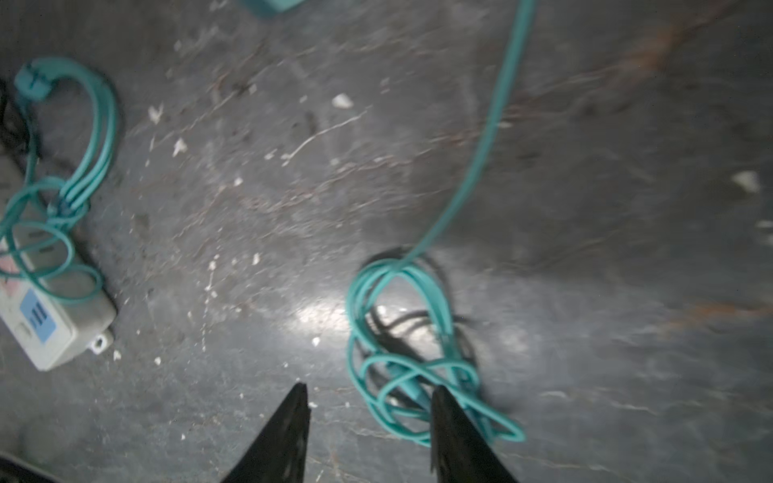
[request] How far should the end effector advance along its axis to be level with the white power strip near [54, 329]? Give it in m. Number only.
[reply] 0.096
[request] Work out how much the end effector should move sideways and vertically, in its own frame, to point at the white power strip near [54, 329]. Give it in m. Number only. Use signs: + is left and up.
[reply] [0.236, -0.060]
